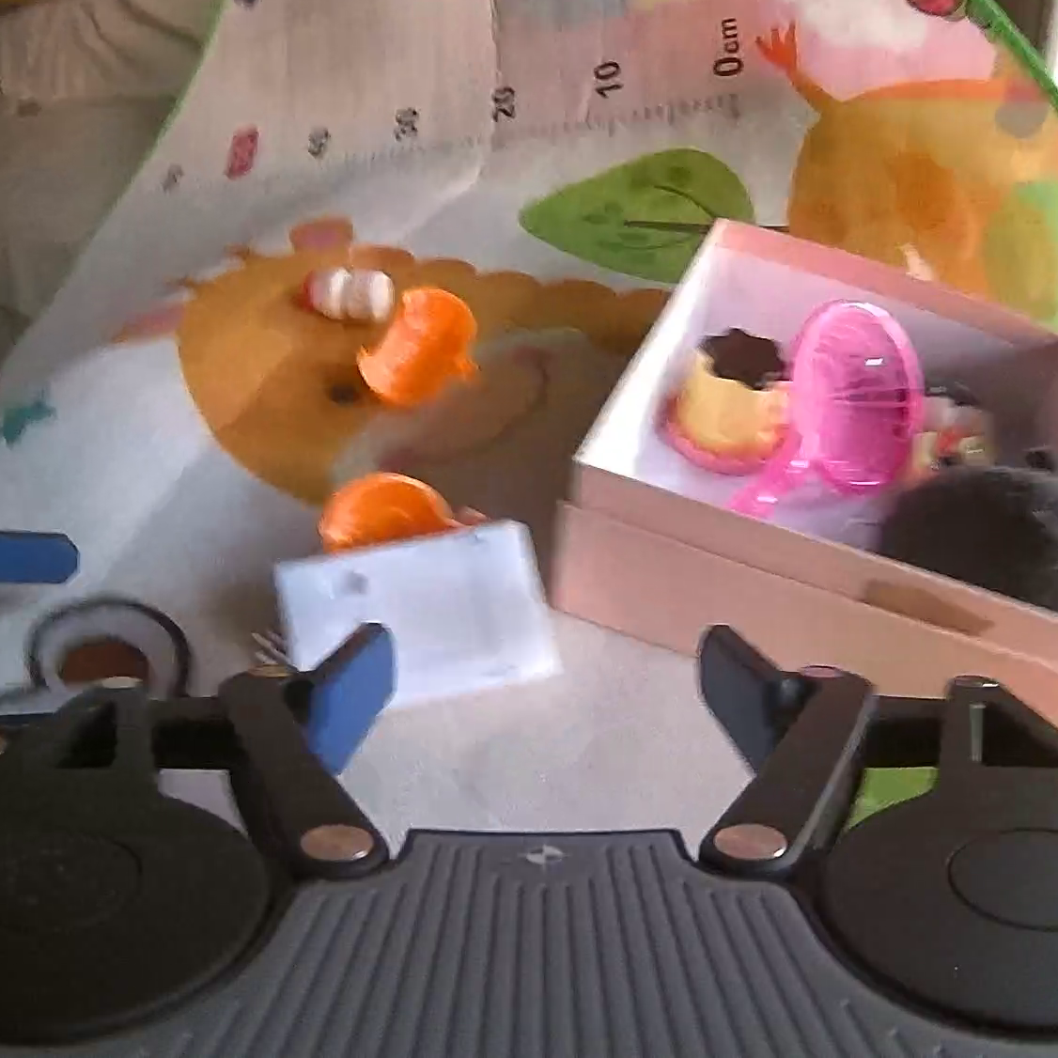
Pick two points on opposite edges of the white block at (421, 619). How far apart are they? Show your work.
True size ≈ 7.9 cm
Opposite edges: (286, 645), (543, 597)
Apparent size = √((543 − 286)² + (645 − 597)²) = 261 px
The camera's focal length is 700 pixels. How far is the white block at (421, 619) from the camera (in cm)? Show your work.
Depth = focal length × true size ÷ apparent size = 700 × 7.9 ÷ 261 = 21.2 cm
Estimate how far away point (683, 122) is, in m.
0.452
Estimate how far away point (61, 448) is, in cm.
27.2
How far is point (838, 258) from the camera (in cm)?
30.3
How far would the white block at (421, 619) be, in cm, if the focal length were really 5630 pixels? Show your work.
Depth = focal length × true size ÷ apparent size = 5630 × 7.9 ÷ 261 = 170.4 cm
